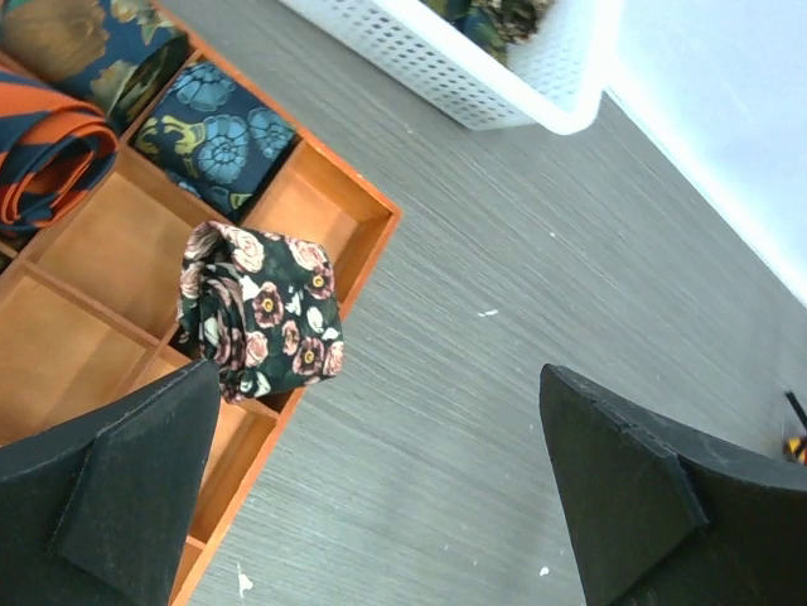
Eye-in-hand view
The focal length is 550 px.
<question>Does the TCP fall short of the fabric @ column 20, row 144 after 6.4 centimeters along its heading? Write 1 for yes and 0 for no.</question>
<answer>1</answer>
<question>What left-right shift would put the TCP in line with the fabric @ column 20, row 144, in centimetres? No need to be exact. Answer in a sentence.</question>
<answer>Lining my fingers up with the fabric @ column 20, row 144 takes a sideways move of 17 centimeters to the left.</answer>
